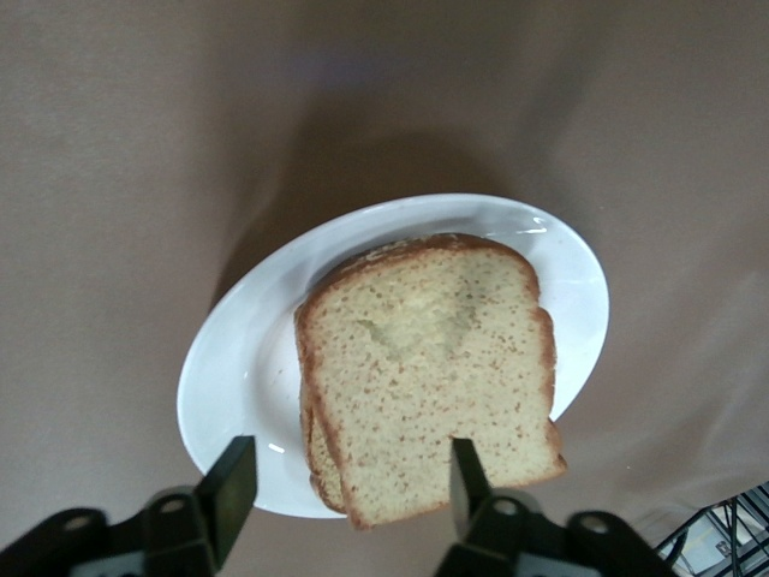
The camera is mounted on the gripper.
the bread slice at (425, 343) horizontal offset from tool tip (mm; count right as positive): +28
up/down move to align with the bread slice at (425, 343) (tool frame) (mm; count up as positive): +32
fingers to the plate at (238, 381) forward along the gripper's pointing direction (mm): 55
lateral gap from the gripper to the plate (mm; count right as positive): -58
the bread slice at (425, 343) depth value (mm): 202
